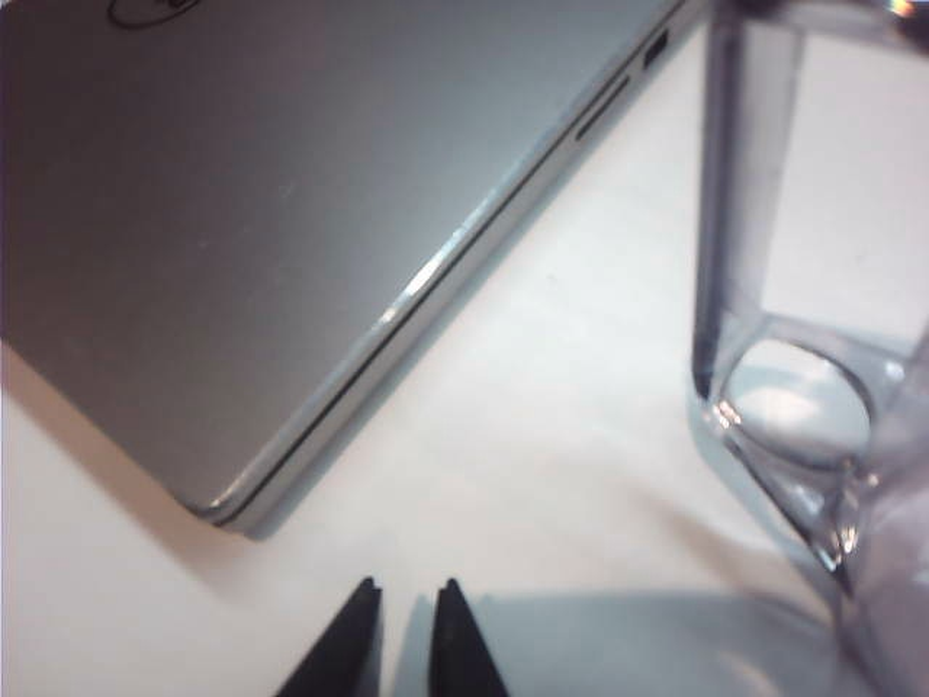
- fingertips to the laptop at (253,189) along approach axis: 104 mm
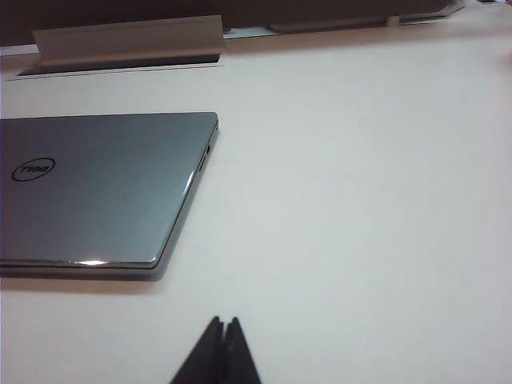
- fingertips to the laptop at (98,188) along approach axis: 211 mm
